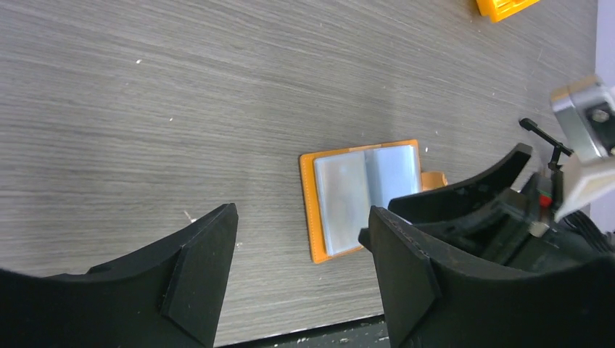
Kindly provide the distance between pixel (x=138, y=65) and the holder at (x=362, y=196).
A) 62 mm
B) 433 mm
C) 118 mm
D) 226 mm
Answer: D) 226 mm
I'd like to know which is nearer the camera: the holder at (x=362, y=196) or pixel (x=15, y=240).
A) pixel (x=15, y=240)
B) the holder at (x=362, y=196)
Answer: A) pixel (x=15, y=240)
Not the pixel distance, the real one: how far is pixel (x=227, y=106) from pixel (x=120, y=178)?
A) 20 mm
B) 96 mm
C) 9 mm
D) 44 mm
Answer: B) 96 mm
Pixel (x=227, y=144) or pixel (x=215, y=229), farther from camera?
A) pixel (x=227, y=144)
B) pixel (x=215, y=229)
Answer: A) pixel (x=227, y=144)
